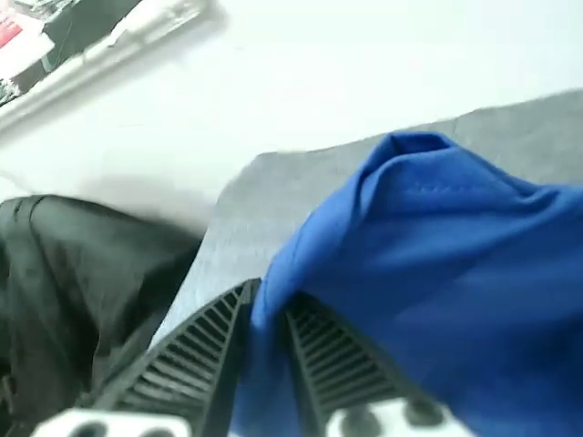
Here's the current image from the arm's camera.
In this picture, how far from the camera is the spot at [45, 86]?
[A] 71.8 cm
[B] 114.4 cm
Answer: [A]
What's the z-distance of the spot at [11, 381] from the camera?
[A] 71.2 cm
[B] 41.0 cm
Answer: [A]
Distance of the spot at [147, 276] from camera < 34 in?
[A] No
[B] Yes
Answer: [B]
